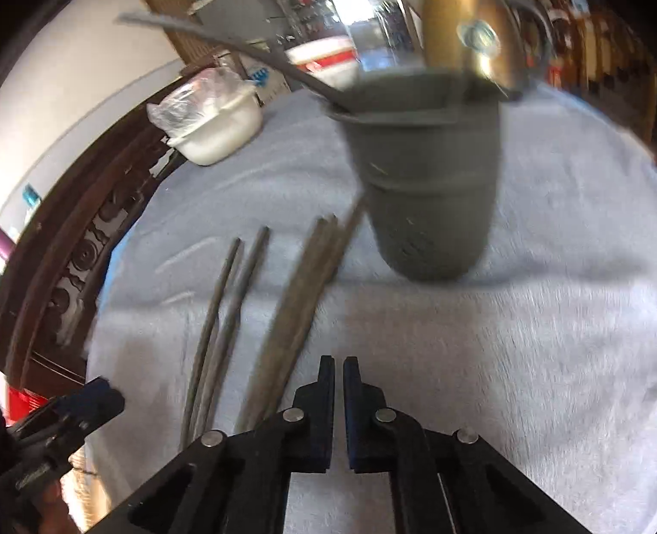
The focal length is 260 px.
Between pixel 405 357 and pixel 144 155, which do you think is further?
pixel 144 155

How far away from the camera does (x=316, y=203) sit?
0.220 metres

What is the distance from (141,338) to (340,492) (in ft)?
0.746

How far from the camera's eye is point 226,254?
0.225 meters

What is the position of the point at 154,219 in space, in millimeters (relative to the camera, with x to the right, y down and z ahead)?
(-286, -85, 363)

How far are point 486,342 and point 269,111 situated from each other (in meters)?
0.567

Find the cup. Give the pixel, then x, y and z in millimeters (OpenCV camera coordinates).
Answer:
(425, 175), at (34, -33, 86)

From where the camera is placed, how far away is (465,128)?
6.8 cm

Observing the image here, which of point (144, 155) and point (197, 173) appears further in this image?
point (144, 155)

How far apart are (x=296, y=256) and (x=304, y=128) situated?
0.808 feet

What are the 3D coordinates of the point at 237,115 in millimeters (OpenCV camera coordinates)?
(-141, -239, 345)

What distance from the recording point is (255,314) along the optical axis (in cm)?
17.2

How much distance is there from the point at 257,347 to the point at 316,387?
0.247 feet

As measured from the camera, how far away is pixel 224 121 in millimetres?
336

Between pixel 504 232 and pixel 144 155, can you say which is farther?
pixel 144 155

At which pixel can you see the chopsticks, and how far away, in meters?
(287, 316), 0.157 meters

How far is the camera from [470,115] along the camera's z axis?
6.3cm

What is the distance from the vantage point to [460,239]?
0.110 m

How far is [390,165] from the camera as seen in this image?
88 mm
